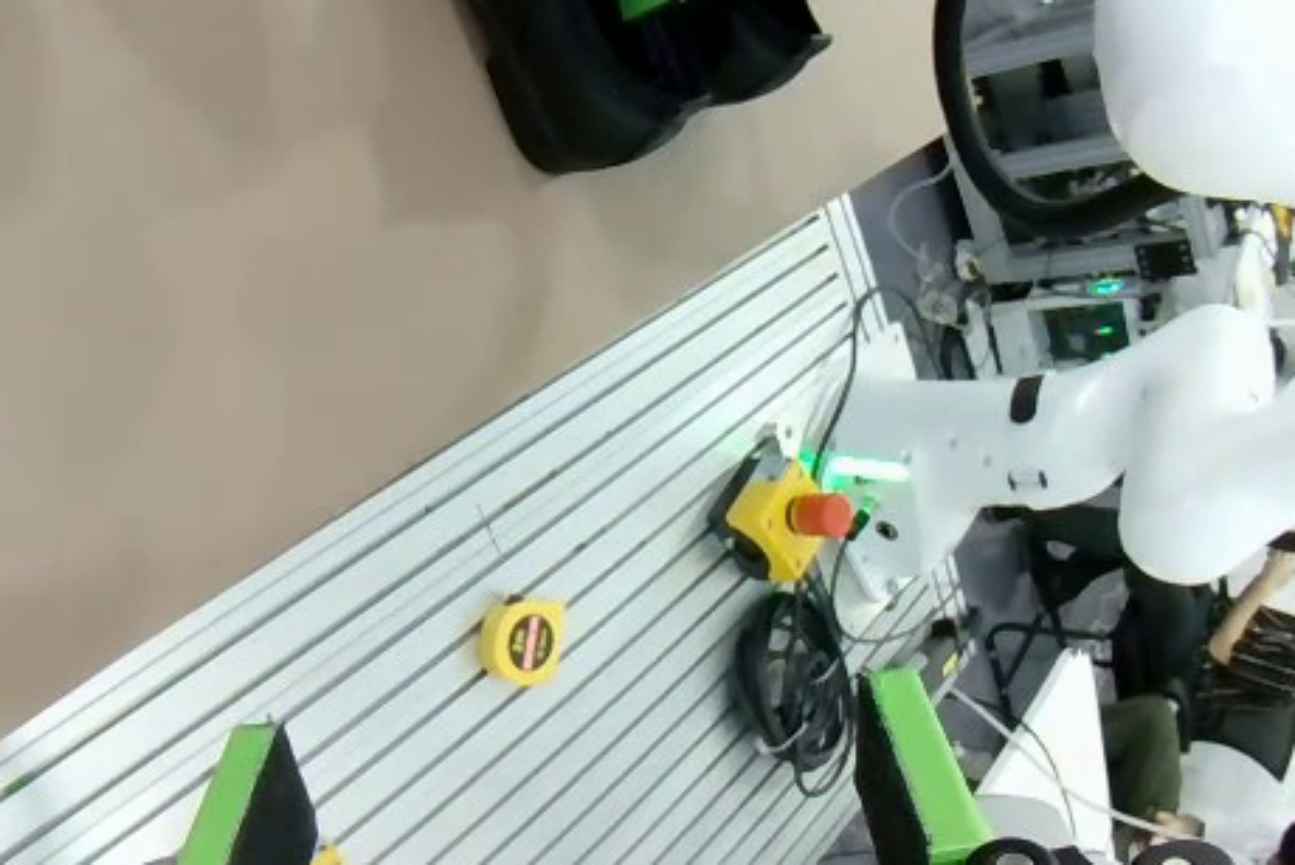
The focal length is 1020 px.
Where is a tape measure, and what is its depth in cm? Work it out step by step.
Pixel: (525, 629)
Endpoints: (515, 682), (527, 601)
Size in pixels = sqrt((527 - 515)^2 + (682 - 601)^2) = 82 px
Real size: about 5.6 cm
Depth = focal length * real size / size in pixels = 1020 * 5.6 / 82 = 69.7 cm
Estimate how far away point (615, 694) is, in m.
0.772
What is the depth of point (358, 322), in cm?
47.6
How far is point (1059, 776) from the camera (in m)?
1.072
